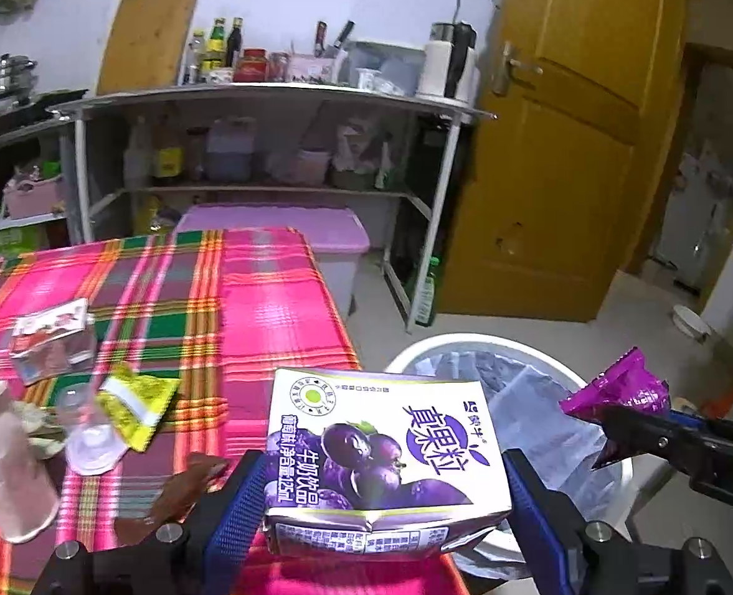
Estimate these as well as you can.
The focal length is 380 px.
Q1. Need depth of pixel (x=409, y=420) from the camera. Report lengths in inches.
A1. Approx. 4.4 inches.

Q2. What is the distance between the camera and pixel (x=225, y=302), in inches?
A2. Approx. 13.3 inches.

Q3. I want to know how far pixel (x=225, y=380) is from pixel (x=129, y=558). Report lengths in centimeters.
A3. Approx. 20.0 centimeters.

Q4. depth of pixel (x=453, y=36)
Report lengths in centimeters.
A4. Approx. 79.3 centimeters.

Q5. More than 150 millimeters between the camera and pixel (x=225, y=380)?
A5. Yes.

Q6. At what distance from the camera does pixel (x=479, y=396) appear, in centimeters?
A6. Approx. 12.1 centimeters.

